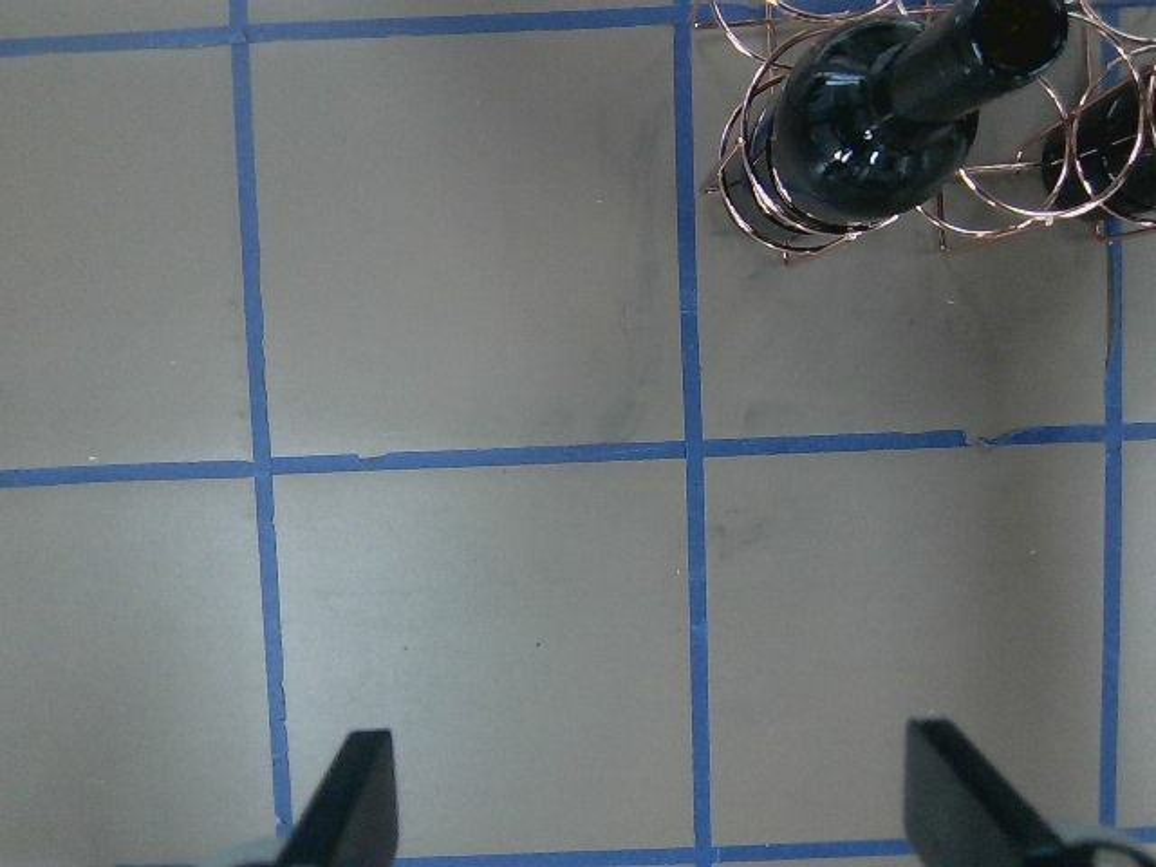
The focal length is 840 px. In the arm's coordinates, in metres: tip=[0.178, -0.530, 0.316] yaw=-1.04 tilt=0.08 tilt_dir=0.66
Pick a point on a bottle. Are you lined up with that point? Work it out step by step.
Bottle: pixel (876, 112)
Going straight down, the gripper lands at: (611, 529)
Offset right in the image: about 0.086 m
Offset up in the image: about 0.163 m
Image right, in the arm's axes = (cos(yaw), sin(yaw)) = (cos(-1.04), sin(-1.04)) = (0.506, -0.862)
Image up, in the arm's axes = (-sin(yaw), cos(yaw)) = (0.862, 0.506)
Move = offset right * image right + offset up * image up = 0.086 * (0.506, -0.862) + 0.163 * (0.862, 0.506) = (0.184, 0.008) m
New position = tip + move = (0.178, -0.530) + (0.184, 0.008) = (0.362, -0.522) m
Length of the move = sqrt(0.184^2 + 0.008^2) = 0.184 m
Lined up (within 0.02 m)? 0.184 >= 0.02, so no
